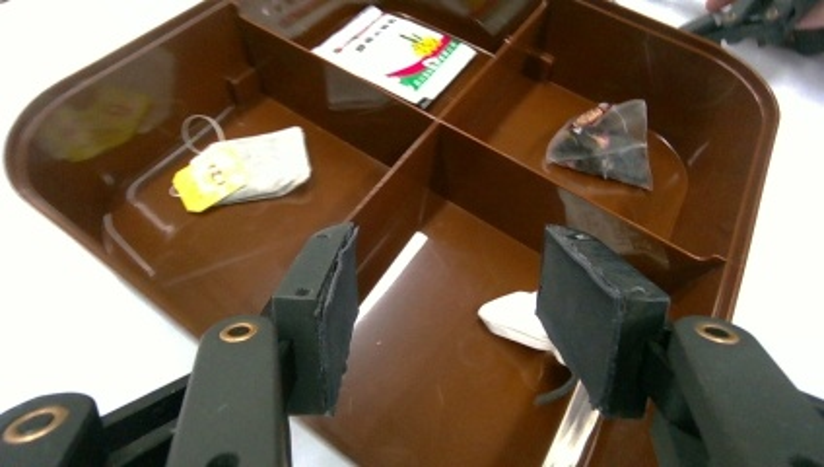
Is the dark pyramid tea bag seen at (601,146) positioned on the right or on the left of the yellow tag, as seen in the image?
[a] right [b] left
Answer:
[a]
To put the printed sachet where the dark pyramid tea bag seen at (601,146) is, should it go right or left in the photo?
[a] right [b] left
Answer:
[a]
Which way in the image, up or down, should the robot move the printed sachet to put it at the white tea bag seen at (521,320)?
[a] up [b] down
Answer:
[b]
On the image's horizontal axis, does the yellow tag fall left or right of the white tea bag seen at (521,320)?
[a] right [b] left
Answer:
[b]
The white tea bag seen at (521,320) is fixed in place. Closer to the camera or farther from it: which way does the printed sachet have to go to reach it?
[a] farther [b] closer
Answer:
[b]
